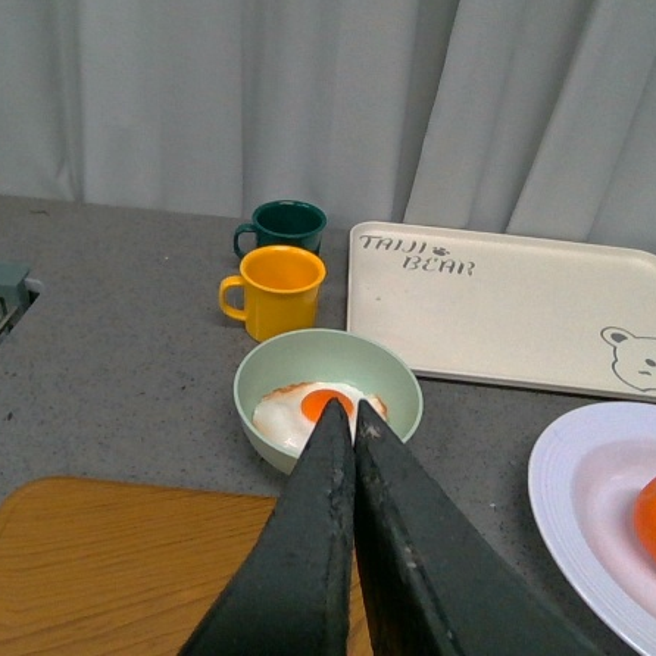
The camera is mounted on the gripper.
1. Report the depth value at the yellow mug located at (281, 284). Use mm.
Around 564 mm
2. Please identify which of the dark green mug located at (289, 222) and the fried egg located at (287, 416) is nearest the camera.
The fried egg
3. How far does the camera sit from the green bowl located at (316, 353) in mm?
Around 477 mm
